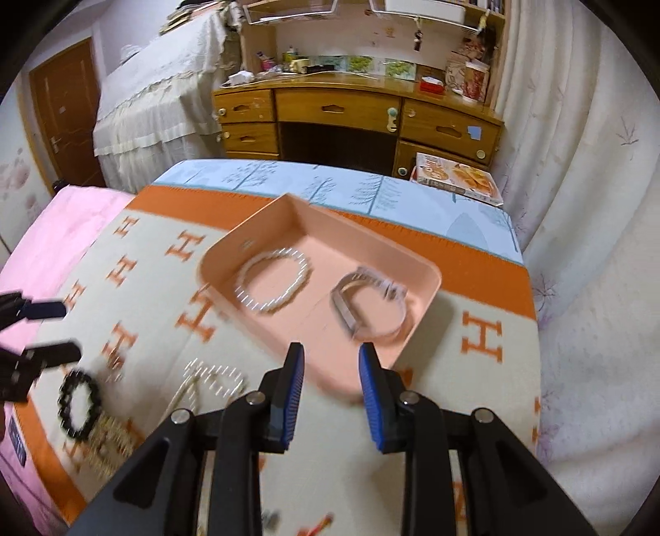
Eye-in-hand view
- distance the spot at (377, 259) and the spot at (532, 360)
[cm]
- 19 centimetres
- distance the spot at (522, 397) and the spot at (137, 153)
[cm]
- 189 centimetres
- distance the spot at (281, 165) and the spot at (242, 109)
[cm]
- 77 centimetres
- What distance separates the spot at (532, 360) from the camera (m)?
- 0.18 metres
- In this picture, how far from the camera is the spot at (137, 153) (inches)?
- 42 inches
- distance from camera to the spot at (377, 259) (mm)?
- 228 millimetres
